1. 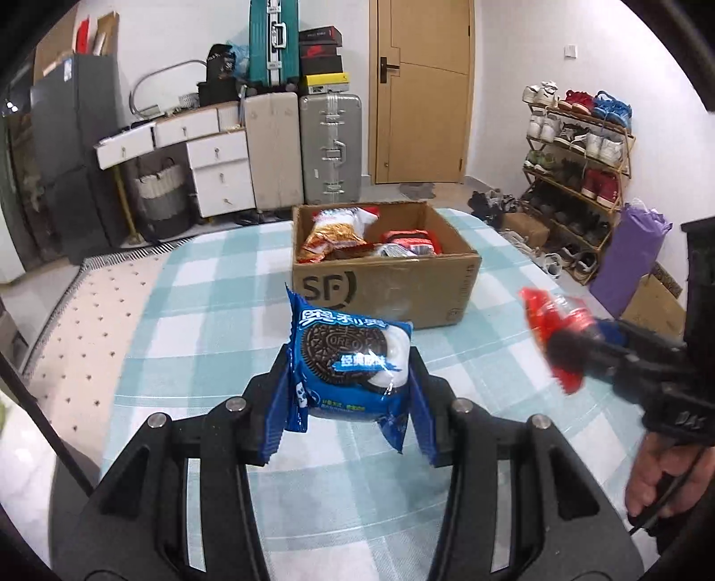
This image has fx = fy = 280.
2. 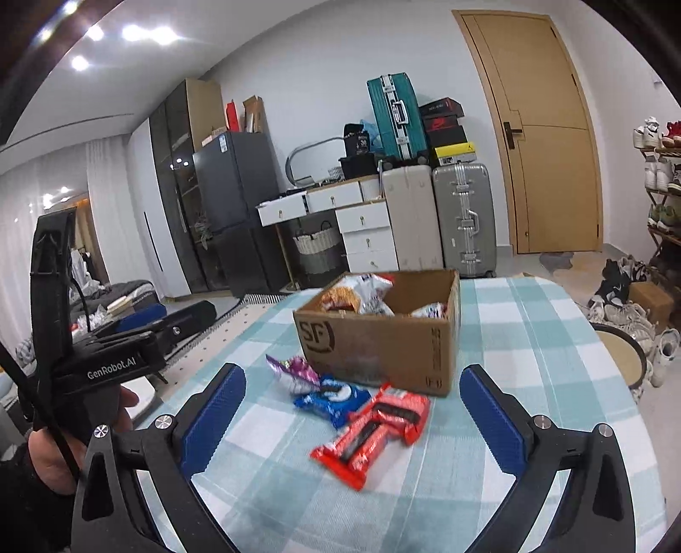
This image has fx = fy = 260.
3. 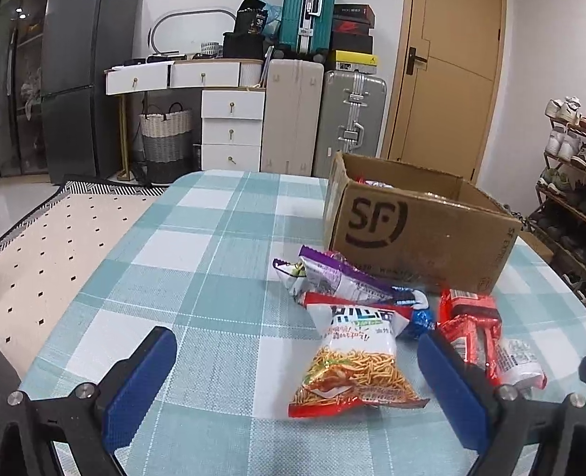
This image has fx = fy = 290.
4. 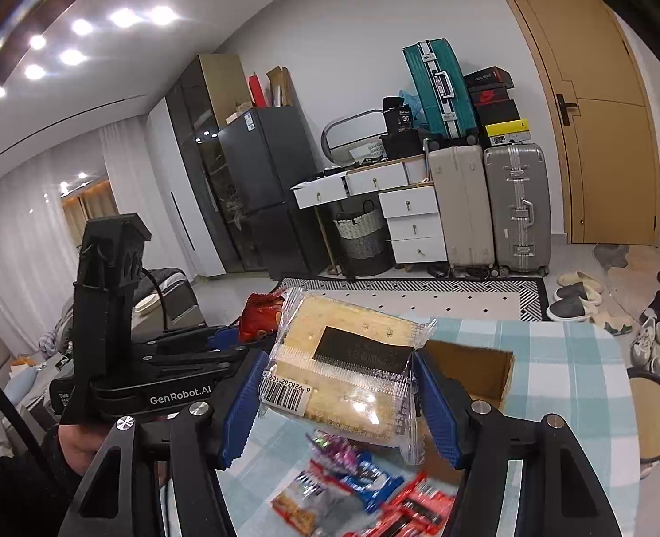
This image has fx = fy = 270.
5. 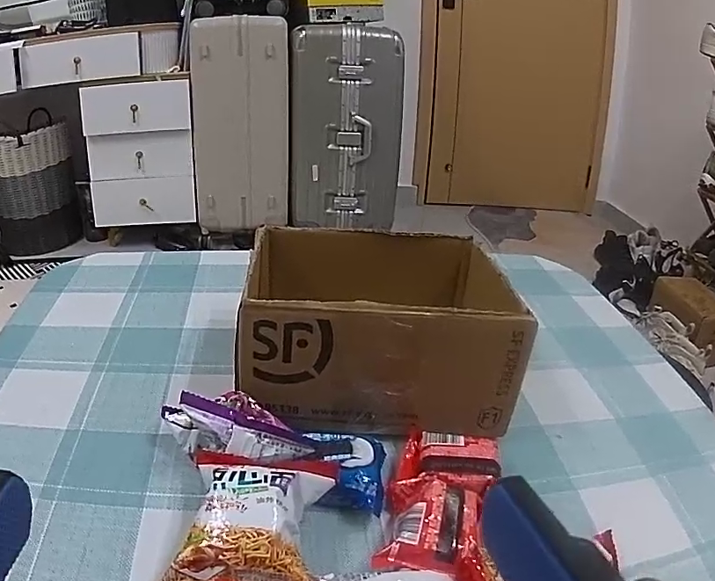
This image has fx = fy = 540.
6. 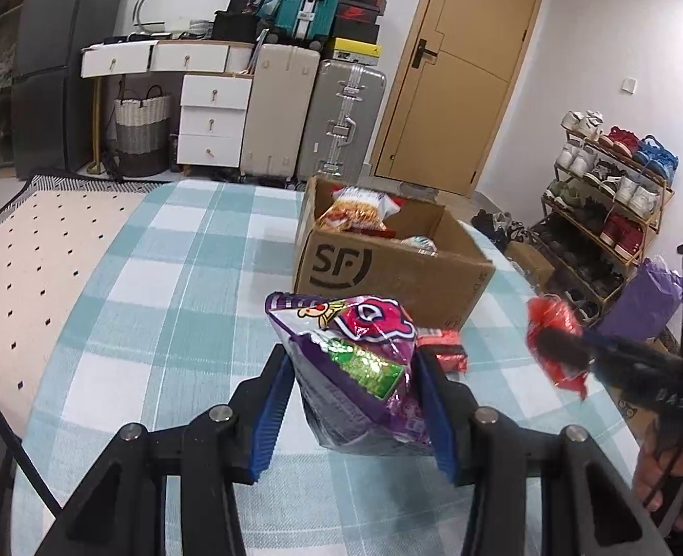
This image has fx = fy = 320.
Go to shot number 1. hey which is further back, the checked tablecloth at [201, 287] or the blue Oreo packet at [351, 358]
The checked tablecloth is further away.
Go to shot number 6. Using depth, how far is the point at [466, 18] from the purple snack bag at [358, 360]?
97.7 inches or so.
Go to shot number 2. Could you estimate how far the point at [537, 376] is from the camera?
The camera is 10.1 inches from the point at [537, 376].
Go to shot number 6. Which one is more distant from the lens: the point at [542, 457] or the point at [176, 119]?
The point at [176, 119], by depth.
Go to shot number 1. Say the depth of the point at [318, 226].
Roughly 12.7 inches.
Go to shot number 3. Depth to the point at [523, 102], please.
Estimated at 60.4 inches.
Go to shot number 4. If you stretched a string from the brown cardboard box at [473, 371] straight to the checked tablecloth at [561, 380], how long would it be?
Best guess: 7.0 inches.
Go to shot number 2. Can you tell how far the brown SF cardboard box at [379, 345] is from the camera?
Looks like 11.2 inches.
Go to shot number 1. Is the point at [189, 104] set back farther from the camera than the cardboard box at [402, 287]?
yes
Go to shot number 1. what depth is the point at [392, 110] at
Close to 72.8 inches.
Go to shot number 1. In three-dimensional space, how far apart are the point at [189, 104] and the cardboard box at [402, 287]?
The distance is about 68.9 inches.
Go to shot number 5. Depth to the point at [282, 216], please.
Close to 69.8 inches.
